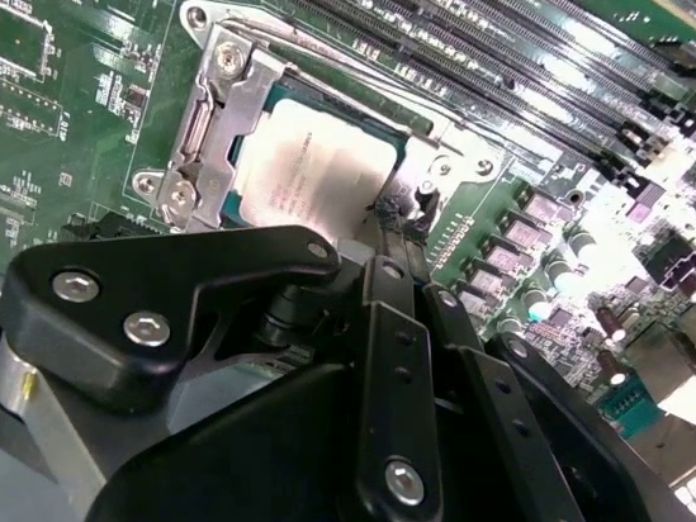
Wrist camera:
farther of pixel (522, 409) and pixel (257, 85): pixel (257, 85)
distance camera to the thin silvery metal cpu cover located at (203, 140) (cm): 15
the flat silvery-grey cpu located at (328, 171) depth (from camera) (cm): 15
